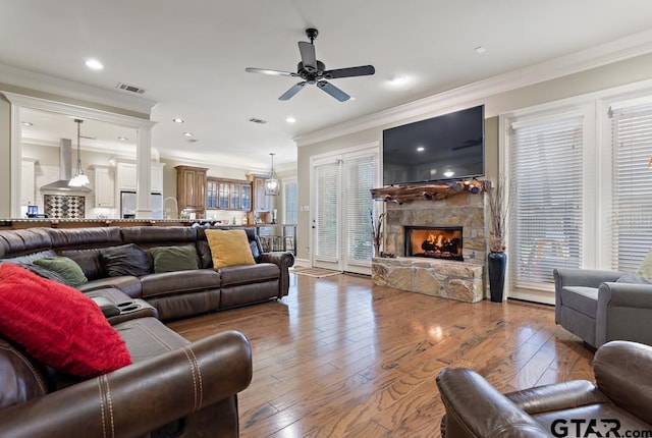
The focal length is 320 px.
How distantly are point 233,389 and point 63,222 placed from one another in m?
4.62

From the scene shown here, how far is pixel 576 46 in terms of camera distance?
3.39 m

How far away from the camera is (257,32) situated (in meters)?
3.16

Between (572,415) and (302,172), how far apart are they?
6.41 metres

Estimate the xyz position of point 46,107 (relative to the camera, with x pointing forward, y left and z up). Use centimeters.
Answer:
(430, 376, 150)

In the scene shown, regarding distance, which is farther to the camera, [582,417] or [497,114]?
[497,114]

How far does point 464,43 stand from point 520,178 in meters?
1.79

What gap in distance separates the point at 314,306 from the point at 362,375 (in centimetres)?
170

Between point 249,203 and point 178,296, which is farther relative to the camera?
point 249,203

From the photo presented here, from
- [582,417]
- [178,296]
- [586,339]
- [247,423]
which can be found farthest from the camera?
[178,296]

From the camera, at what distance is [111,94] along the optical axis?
15.3 feet

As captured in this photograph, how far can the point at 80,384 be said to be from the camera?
83 cm

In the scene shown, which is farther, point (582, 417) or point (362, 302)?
point (362, 302)

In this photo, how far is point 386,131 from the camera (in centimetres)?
522

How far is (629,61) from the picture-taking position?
131 inches

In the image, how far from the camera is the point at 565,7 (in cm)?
276

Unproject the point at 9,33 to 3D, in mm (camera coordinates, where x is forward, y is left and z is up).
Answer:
(3205, 3166, 1861)

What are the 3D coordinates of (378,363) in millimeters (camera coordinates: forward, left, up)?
(2254, -369, -1015)

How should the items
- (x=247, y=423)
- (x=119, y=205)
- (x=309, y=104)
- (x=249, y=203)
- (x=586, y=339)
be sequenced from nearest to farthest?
1. (x=247, y=423)
2. (x=586, y=339)
3. (x=309, y=104)
4. (x=119, y=205)
5. (x=249, y=203)

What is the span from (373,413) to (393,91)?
4163 mm

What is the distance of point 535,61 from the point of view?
3738 mm

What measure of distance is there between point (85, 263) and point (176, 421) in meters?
2.65

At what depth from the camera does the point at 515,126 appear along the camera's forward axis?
4039 mm
